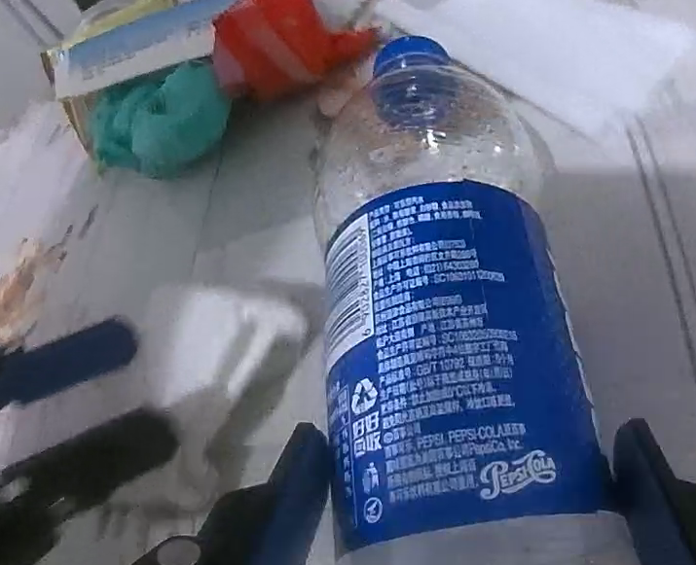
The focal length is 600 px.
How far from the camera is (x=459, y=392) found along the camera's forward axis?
0.337 ft

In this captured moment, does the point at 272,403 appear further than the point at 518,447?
Yes

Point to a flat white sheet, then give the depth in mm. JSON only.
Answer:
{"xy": [550, 42], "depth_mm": 236}

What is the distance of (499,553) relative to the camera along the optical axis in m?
0.088

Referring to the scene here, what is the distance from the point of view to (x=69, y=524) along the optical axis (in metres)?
0.226

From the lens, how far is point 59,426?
27.2cm

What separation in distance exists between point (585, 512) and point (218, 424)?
155 millimetres

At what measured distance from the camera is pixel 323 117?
28.6 cm

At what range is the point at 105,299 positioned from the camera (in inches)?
12.07

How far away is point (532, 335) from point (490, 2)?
0.224 meters

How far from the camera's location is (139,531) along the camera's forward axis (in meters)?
0.206

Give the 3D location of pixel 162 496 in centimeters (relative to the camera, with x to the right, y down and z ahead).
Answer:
(-7.3, 7.9, 21.0)

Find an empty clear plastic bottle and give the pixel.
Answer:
(462, 353)

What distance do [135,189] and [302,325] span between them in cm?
19.0

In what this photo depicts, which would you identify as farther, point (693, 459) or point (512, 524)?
point (693, 459)

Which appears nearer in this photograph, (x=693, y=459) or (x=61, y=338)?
(x=693, y=459)

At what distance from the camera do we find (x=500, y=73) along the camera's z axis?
239 millimetres

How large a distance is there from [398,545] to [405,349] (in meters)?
0.036

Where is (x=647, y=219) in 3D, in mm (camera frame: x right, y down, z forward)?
(93, -21, 170)
